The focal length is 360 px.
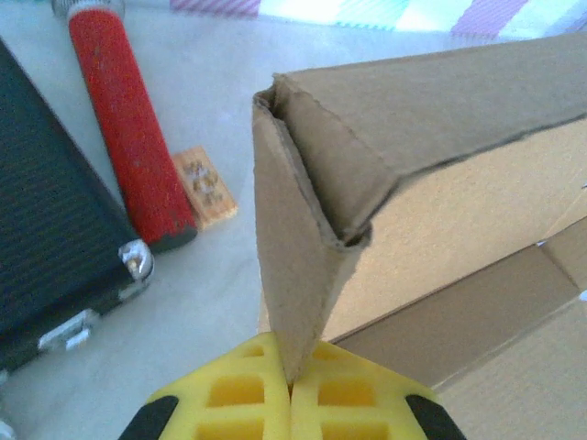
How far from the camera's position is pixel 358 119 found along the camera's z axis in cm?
5.7

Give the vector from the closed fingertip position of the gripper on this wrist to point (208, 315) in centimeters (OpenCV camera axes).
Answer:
(-5.5, 3.0, 15.3)

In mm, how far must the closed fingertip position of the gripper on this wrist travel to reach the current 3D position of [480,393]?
130

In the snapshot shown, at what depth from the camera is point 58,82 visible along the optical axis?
277 millimetres

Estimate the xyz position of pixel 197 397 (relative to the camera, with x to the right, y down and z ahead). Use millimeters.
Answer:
(-16, 31, 63)

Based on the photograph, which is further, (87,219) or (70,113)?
(70,113)

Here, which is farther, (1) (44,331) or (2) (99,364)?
(2) (99,364)

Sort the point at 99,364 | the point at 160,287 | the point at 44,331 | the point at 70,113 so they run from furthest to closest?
the point at 70,113 > the point at 160,287 > the point at 99,364 > the point at 44,331

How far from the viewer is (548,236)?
0.23m

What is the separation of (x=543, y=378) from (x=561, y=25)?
56.3cm

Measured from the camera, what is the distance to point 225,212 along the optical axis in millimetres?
263

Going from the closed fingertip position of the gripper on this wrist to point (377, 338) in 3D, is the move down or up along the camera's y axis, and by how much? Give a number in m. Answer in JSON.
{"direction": "down", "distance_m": 0.023}

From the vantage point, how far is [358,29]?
16.34 inches

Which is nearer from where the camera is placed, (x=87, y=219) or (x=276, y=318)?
(x=276, y=318)

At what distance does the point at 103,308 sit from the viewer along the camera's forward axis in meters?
0.19

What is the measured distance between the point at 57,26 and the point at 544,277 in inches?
16.03

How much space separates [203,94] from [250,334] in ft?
0.68

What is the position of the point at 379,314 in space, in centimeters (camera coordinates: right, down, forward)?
(4.5, 4.7, 17.9)

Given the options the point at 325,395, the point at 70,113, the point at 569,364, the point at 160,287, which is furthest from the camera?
the point at 70,113

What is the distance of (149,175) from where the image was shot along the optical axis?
0.23m

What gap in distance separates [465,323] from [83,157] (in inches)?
8.90

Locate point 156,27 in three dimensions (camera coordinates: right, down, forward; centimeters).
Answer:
(-12.1, -17.8, 32.8)

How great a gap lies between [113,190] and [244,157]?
0.347ft

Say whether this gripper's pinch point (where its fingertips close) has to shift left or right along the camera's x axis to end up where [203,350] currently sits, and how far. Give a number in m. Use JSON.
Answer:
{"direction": "left", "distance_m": 0.057}

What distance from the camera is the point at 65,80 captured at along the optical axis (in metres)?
0.28

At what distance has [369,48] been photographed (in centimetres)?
40.8
